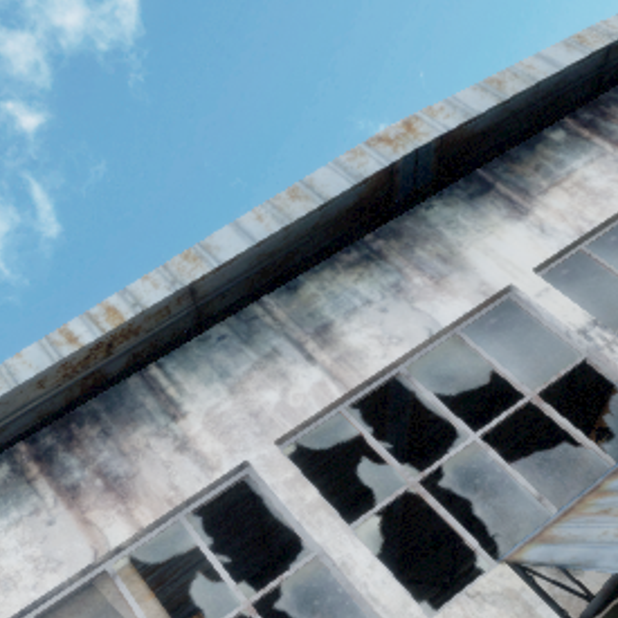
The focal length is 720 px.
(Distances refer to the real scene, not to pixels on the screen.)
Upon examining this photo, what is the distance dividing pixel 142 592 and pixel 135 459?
1.90 m

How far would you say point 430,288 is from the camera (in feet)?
30.9

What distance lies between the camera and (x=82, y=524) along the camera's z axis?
744 cm

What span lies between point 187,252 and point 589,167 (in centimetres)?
585

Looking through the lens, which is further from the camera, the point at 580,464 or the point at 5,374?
the point at 580,464

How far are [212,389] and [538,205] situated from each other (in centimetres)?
519

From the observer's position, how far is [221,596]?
46.9 ft

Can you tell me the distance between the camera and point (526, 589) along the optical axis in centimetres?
662

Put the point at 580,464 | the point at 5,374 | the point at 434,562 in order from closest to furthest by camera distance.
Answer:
the point at 5,374 < the point at 580,464 < the point at 434,562

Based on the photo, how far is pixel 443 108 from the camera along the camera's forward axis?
1067 centimetres

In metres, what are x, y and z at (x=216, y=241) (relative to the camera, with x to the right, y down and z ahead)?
(-1.13, -0.74, 9.20)

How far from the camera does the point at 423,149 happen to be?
404 inches

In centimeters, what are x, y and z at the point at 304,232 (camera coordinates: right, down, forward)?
(-6, -88, 960)

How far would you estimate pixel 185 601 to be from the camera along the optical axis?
13.3 meters

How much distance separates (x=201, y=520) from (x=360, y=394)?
4969mm

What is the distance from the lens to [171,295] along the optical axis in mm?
8669

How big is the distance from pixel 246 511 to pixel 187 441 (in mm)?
5257

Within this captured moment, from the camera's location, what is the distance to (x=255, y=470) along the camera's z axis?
25.8 ft

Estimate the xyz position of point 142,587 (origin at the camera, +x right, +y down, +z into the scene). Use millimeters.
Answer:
(-2074, 3462, 8432)

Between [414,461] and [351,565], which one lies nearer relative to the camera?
[351,565]

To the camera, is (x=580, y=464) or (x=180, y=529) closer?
(x=180, y=529)

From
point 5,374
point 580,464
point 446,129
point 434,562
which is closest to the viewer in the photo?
point 5,374

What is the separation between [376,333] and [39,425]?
418 cm
